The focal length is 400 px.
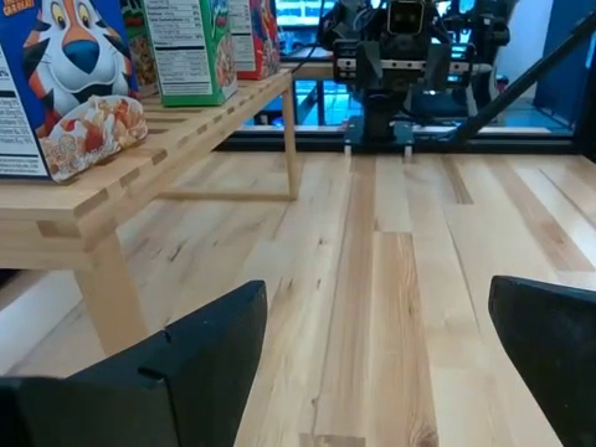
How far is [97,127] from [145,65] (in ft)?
0.548

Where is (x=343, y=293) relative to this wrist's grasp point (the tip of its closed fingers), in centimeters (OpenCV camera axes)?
(2.1, 4.4, 25.9)

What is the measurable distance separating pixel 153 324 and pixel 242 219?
196mm

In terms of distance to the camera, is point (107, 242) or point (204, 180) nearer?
point (107, 242)

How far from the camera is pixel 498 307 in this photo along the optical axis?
9.7cm

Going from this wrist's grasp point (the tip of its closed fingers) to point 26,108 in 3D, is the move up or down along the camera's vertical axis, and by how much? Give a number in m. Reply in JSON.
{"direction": "up", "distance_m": 0.062}

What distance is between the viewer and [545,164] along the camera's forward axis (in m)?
0.625

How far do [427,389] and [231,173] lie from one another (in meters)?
0.480

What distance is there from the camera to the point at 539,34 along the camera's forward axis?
10.181ft

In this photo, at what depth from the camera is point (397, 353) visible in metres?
0.298

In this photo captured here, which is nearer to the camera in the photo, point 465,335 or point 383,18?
point 465,335

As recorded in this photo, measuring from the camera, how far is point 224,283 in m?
0.395

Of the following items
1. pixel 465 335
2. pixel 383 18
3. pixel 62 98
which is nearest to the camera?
pixel 62 98

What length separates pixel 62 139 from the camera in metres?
0.171

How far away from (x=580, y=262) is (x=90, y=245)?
1.398ft

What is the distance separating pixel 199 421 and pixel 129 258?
0.408 metres

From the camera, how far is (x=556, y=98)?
129.20 inches

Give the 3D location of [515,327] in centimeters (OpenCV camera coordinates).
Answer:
(5.1, 2.4, 8.8)

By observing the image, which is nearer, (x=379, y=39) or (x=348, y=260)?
(x=348, y=260)

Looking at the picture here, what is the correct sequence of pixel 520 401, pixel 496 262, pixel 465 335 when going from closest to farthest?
pixel 520 401 → pixel 465 335 → pixel 496 262

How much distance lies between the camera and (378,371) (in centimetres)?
28.5

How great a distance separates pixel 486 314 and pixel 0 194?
1.077 ft

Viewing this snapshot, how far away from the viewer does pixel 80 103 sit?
0.178 meters

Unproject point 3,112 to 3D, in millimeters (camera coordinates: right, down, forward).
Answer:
(-109, -41, 160)

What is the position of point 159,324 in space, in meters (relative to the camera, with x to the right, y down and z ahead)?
(-0.115, 0.085, 0.349)

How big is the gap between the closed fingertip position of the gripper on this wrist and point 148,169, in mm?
134

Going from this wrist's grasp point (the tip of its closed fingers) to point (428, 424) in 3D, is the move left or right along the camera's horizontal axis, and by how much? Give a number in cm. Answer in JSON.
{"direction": "right", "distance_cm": 6.1}
